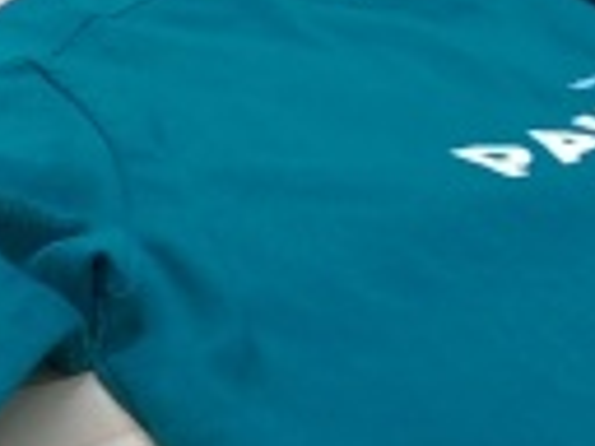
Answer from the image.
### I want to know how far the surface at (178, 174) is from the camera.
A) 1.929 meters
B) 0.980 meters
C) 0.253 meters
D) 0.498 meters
C) 0.253 meters

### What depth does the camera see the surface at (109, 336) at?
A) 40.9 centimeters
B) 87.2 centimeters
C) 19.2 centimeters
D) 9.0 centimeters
C) 19.2 centimeters

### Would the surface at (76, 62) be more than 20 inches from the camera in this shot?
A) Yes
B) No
B) No

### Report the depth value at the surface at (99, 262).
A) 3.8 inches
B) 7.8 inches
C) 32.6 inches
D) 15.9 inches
B) 7.8 inches

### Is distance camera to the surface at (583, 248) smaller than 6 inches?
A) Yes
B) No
B) No

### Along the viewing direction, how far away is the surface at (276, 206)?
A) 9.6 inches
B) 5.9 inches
A) 9.6 inches

